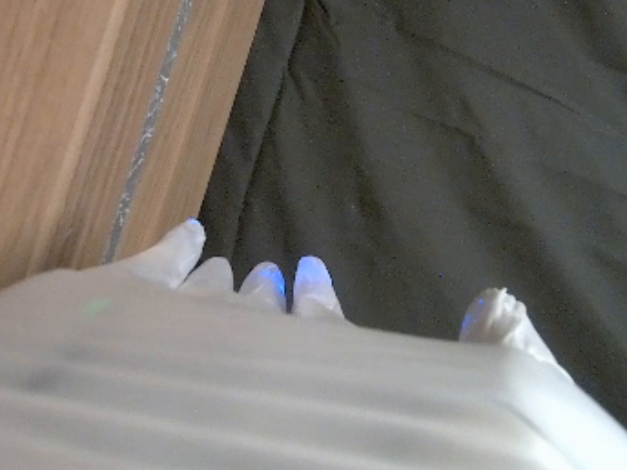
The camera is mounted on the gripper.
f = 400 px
Estimate depth: the spot at <613, 37>.
Estimated at 606 millimetres.

Can you estimate how far the spot at <565, 365> is from the spot at <469, 153>?
Looks like 313 millimetres.

Depth of the spot at <99, 35> from the viewer?
Roughly 175 millimetres from the viewpoint.

distance camera the spot at <221, 33>
Around 367 millimetres.

Range to the spot at <469, 153>?
571 millimetres or so.

For the log: distance between the spot at <221, 33> and the spot at <99, 35>?
Looks like 212 millimetres.

how far is it the spot at <540, 308> to the spot at <509, 122>
Estimated: 247 millimetres.

Is the spot at <509, 122> in excess of 900 millimetres from the lens?
No

